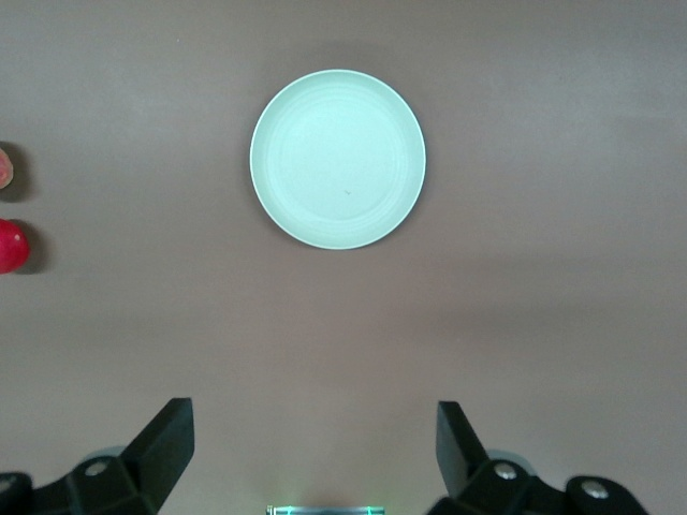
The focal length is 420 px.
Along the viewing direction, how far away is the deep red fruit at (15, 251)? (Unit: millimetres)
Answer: About 536 mm
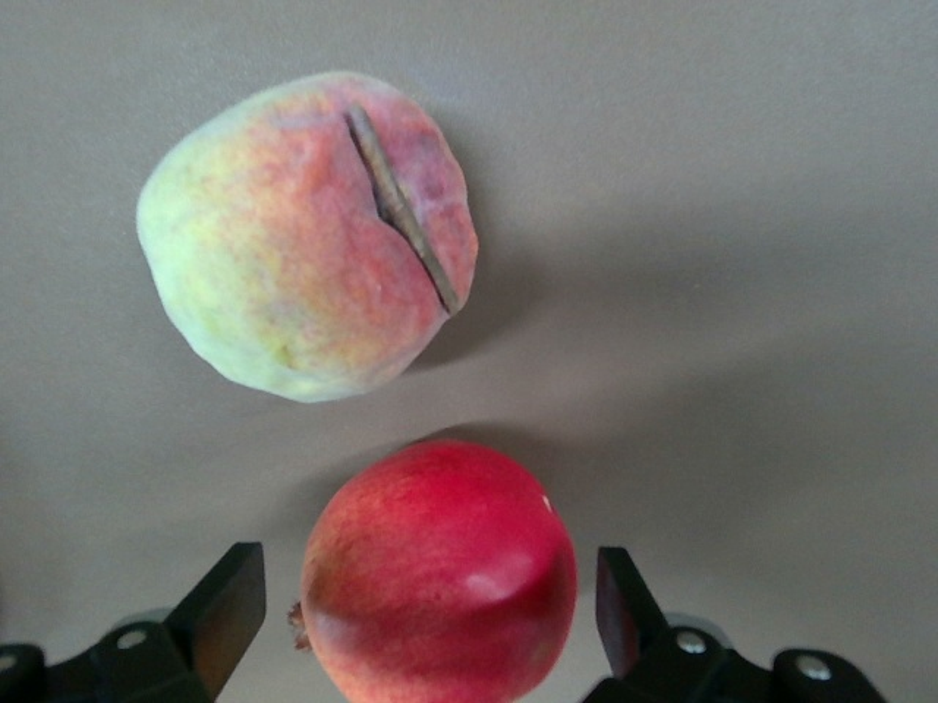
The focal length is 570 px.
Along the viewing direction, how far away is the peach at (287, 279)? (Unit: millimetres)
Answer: About 108 mm
